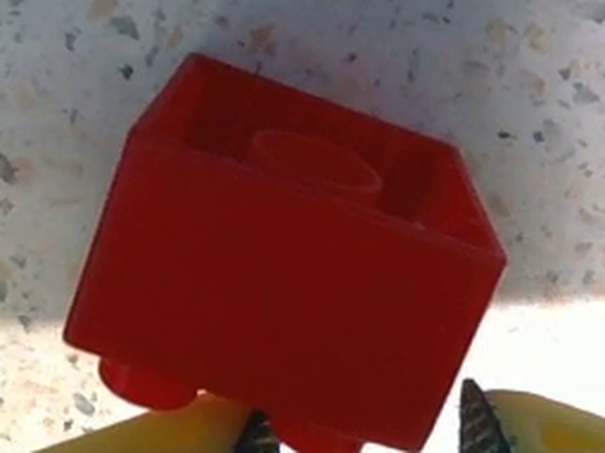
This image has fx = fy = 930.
Operator: Let me know whether the red brick located at <288, 276> exceeds 8 cm in width. Yes or no?
Robot: No.
